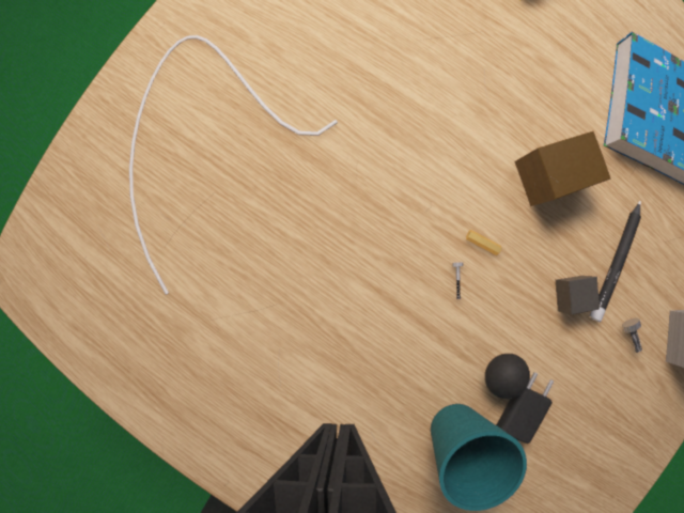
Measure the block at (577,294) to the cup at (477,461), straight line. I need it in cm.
Around 16.6cm, point to point.

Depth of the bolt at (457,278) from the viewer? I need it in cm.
Roughly 37.0cm.

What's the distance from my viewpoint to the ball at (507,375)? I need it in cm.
I'd estimate 33.8cm.

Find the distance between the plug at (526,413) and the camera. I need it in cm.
It's roughly 35.6cm from the lens.

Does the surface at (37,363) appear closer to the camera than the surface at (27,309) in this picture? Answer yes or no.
No

